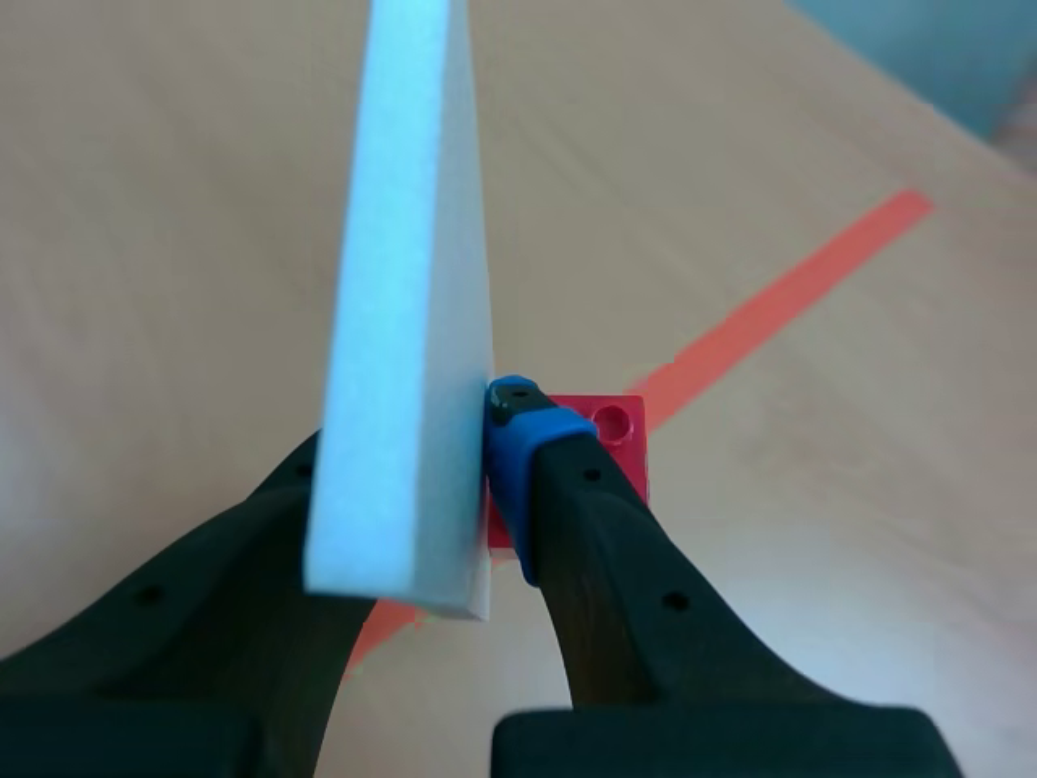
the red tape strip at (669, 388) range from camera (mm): 275
